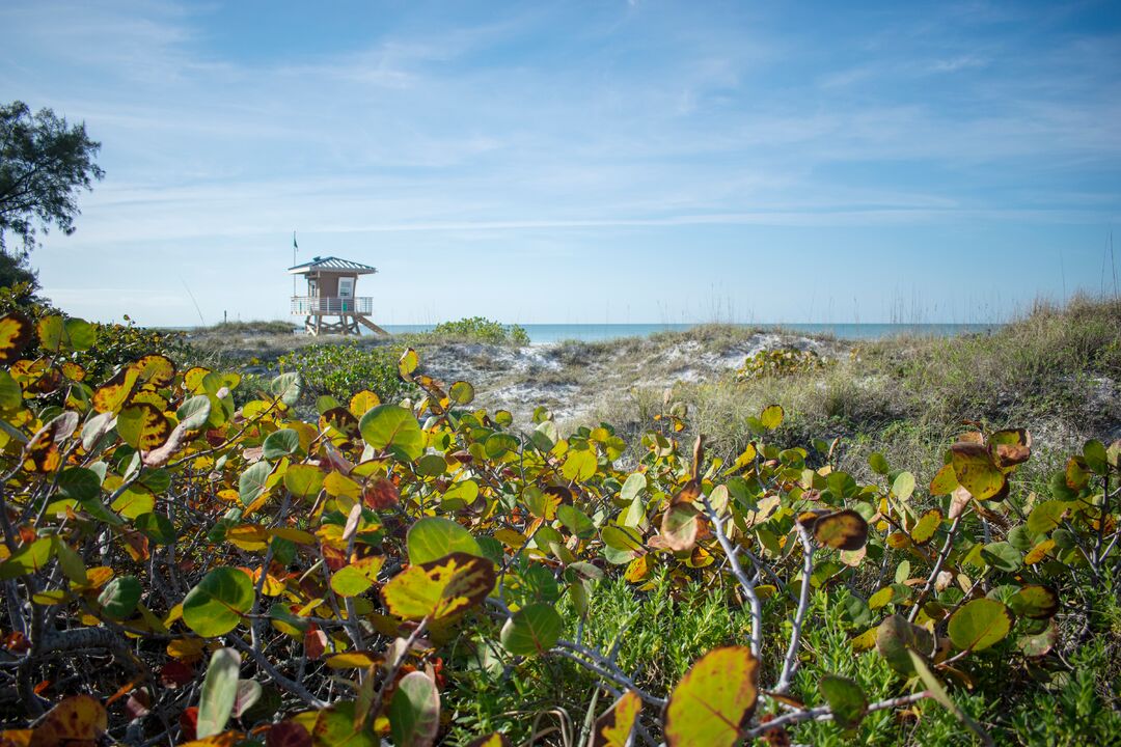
Prompt: Estimate the actual length of the sea grape leaf near 439,587. [centimeters]
Response: Roughly 12.3 cm.

Prompt: What distance separates the sea grape leaf near 439,587 from the twig near 799,614 in centimeters?
Response: roughly 40.9 cm

Prompt: What distance separates the twig near 799,614 from the camera in centimeters?
Response: That's 83.0 cm.

Prompt: Quick one: depth of the sea grape leaf near 439,587 in centimeters?
Response: Around 80.1 cm.

